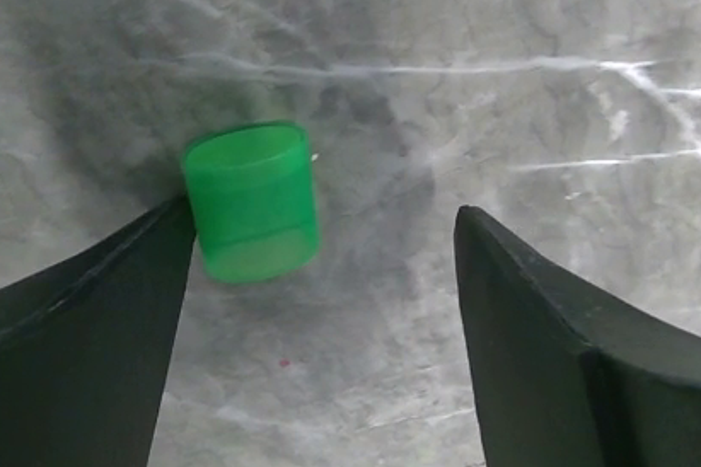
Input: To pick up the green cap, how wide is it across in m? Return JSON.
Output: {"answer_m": 0.026}
